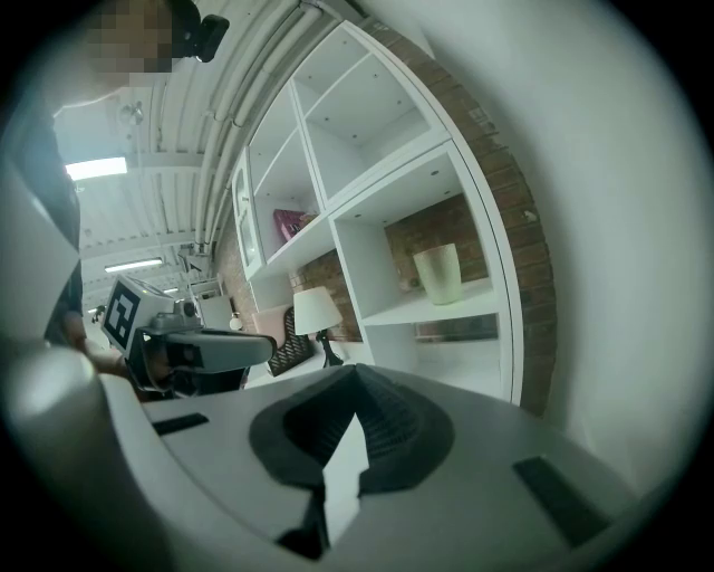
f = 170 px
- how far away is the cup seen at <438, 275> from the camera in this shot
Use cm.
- about 26.4 cm
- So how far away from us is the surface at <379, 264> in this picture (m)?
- about 0.456 m
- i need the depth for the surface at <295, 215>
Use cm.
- about 70.8 cm
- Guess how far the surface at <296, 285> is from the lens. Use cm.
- about 107.0 cm
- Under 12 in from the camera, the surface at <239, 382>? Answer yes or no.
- yes
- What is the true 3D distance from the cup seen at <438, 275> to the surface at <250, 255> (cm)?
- about 81.4 cm
